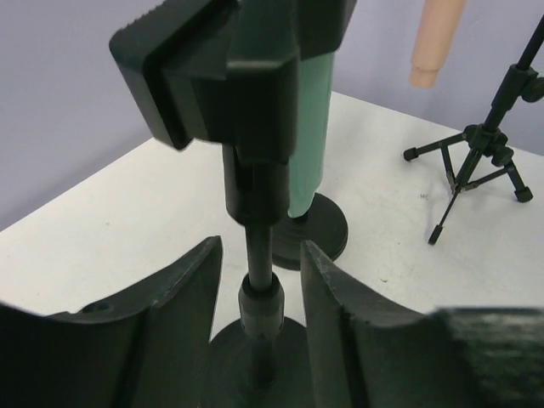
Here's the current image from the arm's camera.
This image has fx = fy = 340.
For this image, determine the depth of the spot at column 397, row 347. Answer: Approximately 4.1 cm.
For this image, determine the depth of the spot at column 533, row 118. Answer: Approximately 50.5 cm.
For this image, determine the depth of the spot at column 14, row 263. Answer: Approximately 34.9 cm.
For this image, determine the depth of the spot at column 306, row 274. Answer: Approximately 11.0 cm.
For this image, determine the depth of the spot at column 383, row 306. Answer: Approximately 7.6 cm.
For this image, determine the depth of the spot at column 206, row 331. Answer: Approximately 11.4 cm.
